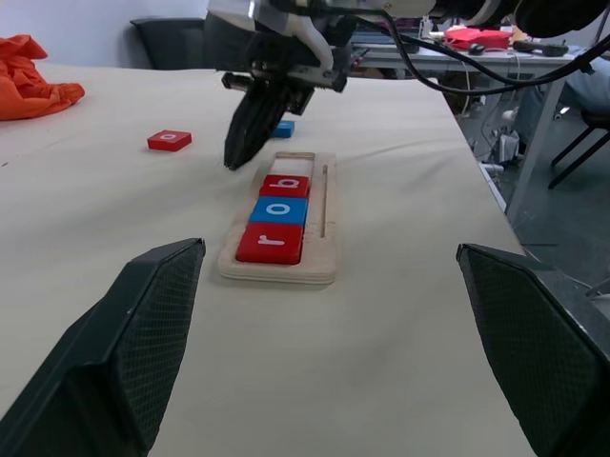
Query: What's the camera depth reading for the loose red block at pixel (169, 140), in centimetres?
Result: about 35 cm
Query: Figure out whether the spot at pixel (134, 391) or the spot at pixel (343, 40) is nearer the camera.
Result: the spot at pixel (134, 391)
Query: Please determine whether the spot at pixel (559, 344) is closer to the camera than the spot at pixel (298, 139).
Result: yes
